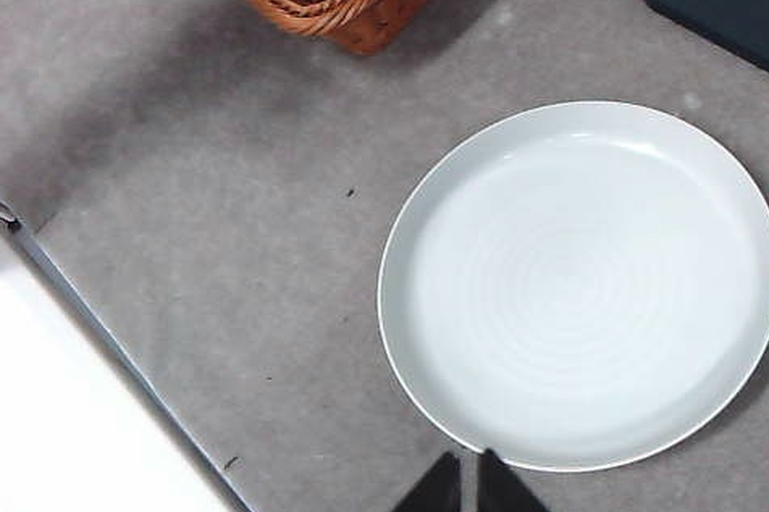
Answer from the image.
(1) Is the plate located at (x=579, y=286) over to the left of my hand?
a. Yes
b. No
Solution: b
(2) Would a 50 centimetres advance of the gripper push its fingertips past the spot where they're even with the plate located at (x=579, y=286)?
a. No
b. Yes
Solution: b
